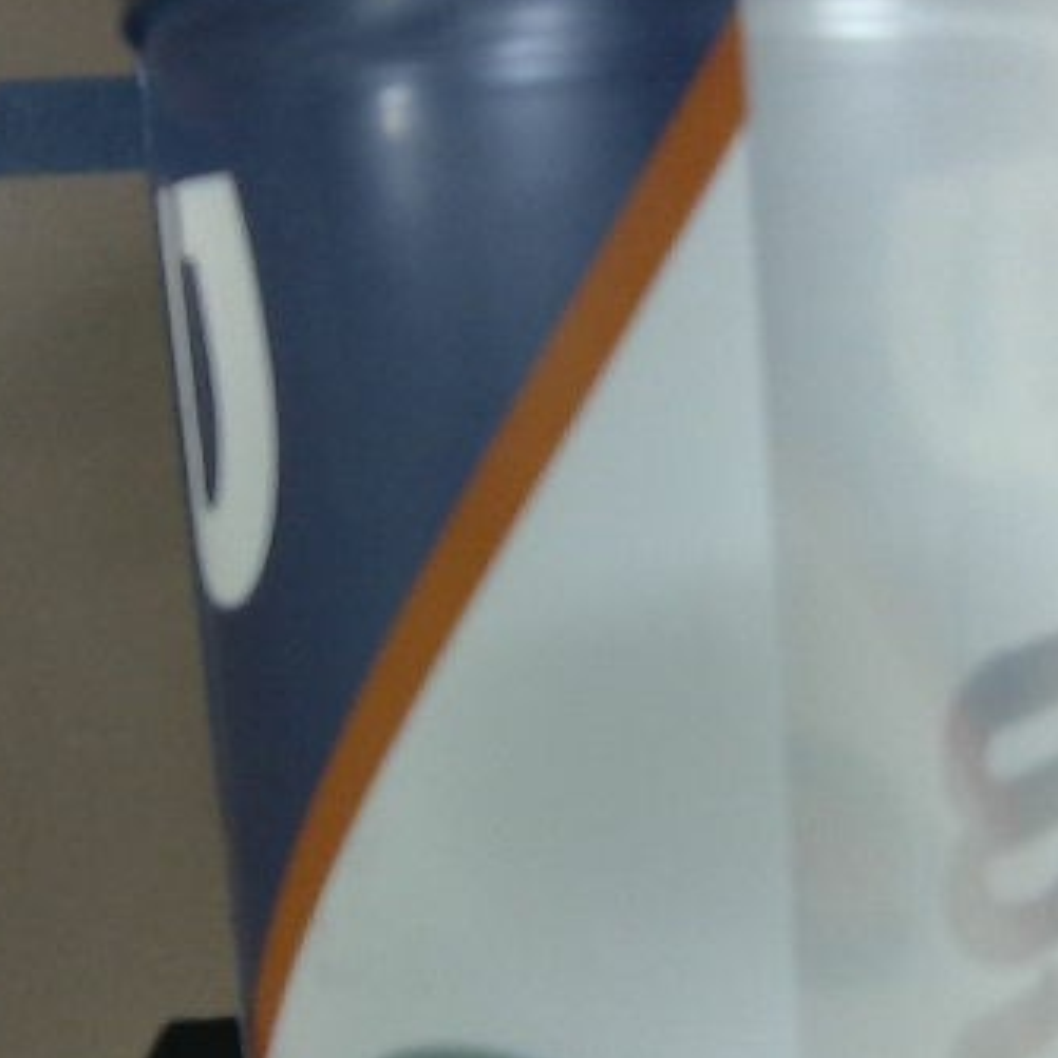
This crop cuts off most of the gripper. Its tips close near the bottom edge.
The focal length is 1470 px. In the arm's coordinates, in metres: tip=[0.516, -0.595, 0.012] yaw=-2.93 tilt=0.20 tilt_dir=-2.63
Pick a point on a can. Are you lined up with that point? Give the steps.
Can: pixel (600, 704)
Going straight down, the gripper lands at: (653, 1006)
Offset right in the image ≈ -0.021 m
Offset up in the image ≈ 0.050 m
Image right, in the arm's axes = (cos(yaw), sin(yaw)) = (cos(-2.93), sin(-2.93)) = (-0.978, -0.210)
Image up, in the arm's axes = (-sin(yaw), cos(yaw)) = (0.210, -0.978)
Move = offset right · image right + offset up · image up = -0.021 · (-0.978, -0.210) + 0.050 · (0.210, -0.978) = (0.031, -0.044) m
New position = tip + move = (0.516, -0.595) + (0.031, -0.044) = (0.547, -0.639) m
Length of the move = √(0.031² + (-0.044)²) = 0.054 m
Lined up (within 0.02 m)? 0.054 ≥ 0.02, so no
